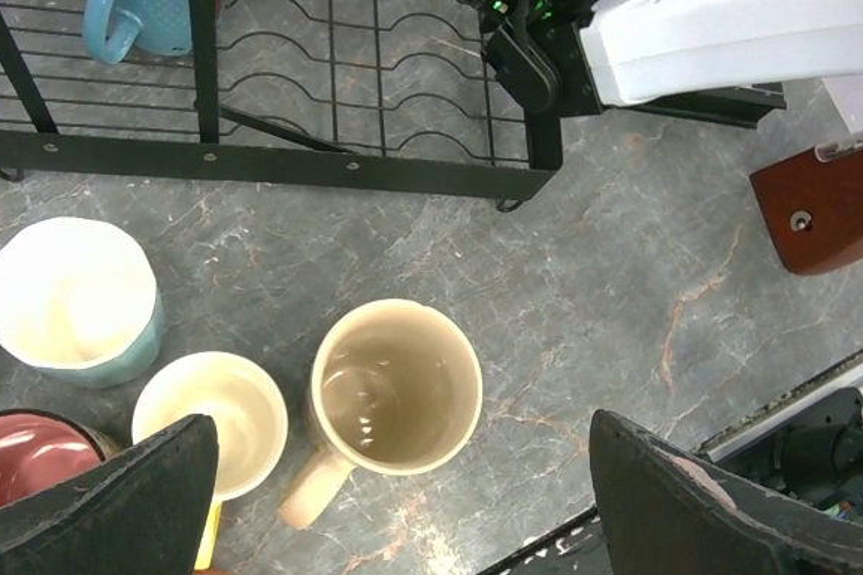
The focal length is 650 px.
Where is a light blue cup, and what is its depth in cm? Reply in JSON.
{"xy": [66, 300], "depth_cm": 41.7}
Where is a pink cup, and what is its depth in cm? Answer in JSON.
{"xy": [23, 450], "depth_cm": 39.4}
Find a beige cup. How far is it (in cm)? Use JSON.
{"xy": [396, 372], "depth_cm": 45.0}
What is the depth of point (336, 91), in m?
0.513
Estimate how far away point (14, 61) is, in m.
0.323
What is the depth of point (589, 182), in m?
0.564
